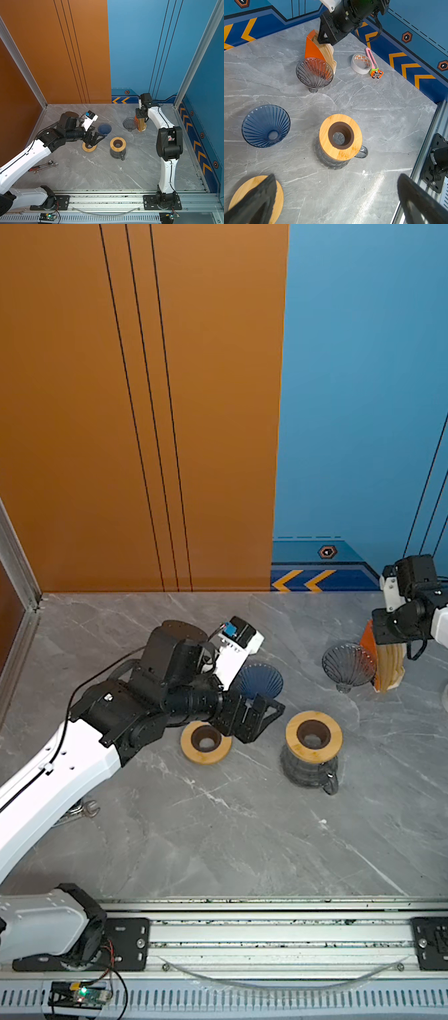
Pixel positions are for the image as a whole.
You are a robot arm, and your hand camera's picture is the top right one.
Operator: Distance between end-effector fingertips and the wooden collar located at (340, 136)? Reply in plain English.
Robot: Distance from the fingertips to the wooden collar located at (340, 136): 20.7 cm.
